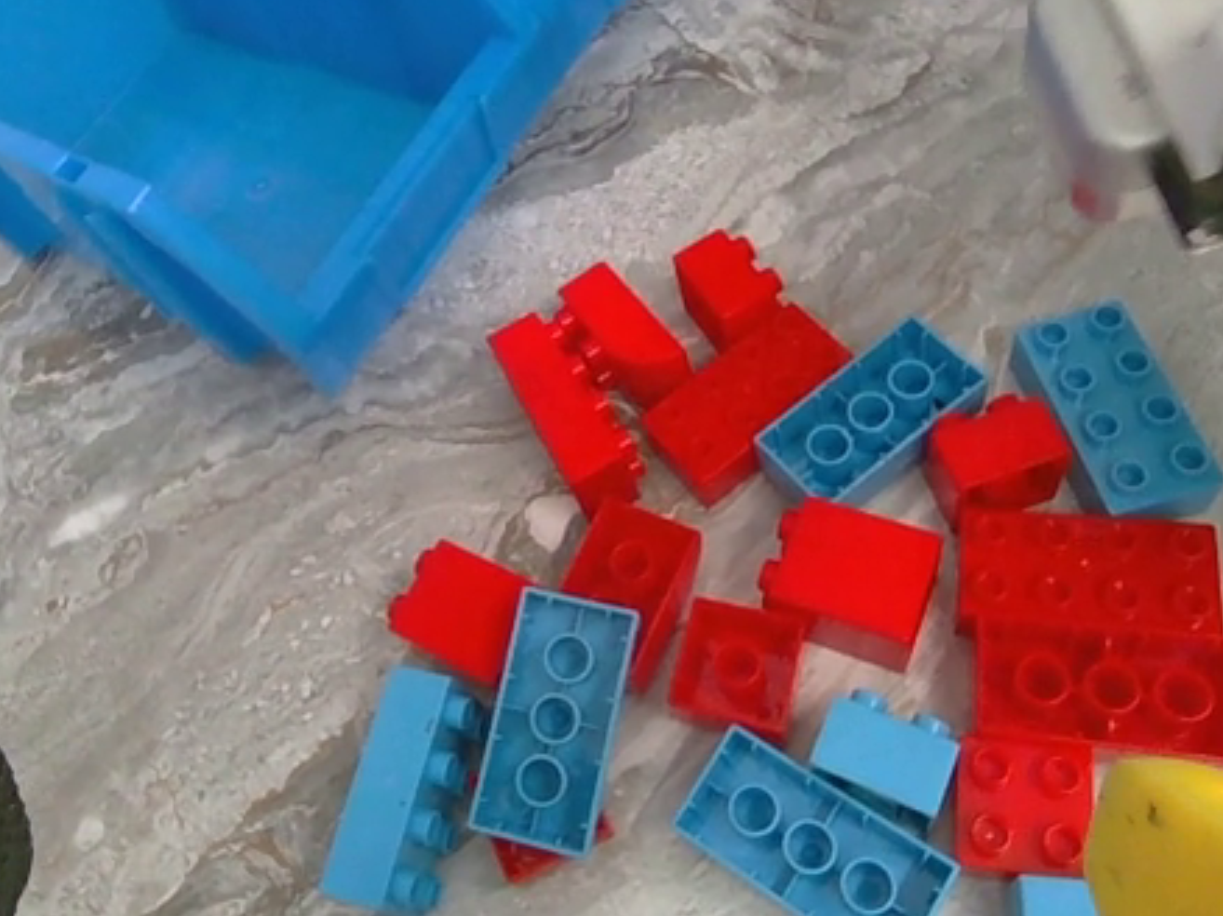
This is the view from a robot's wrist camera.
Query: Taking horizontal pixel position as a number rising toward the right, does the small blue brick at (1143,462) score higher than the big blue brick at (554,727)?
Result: Yes.
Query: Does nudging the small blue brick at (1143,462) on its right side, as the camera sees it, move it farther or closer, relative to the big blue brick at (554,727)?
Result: Closer.
